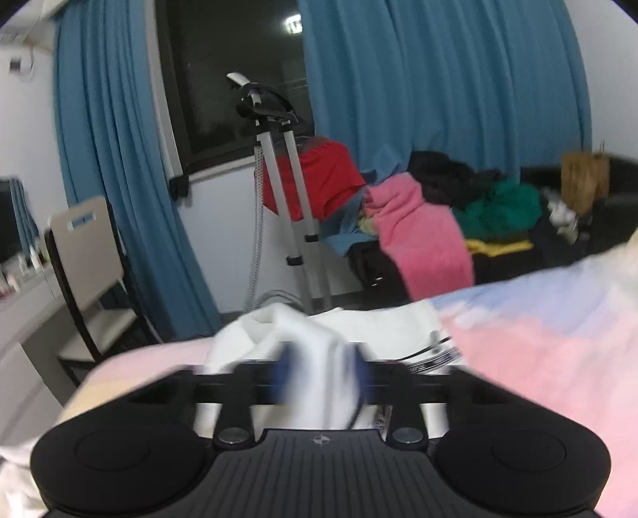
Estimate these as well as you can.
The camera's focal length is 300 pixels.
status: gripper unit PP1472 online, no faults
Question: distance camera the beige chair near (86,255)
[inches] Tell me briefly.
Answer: Somewhere near 34.3 in.

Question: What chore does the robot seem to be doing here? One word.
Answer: Laundry

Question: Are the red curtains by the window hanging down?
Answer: They're hanging, but they're blue, not red.

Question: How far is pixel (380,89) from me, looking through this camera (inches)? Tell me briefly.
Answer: Depth: 43.6 in.

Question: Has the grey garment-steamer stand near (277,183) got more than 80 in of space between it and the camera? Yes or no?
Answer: No.

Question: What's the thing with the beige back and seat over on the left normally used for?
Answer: It's a chair, used for sitting on.

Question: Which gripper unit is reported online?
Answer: PP1472

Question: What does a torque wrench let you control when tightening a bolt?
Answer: The tightening torque applied

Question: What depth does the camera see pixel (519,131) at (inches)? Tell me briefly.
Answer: 43.6 in or so.

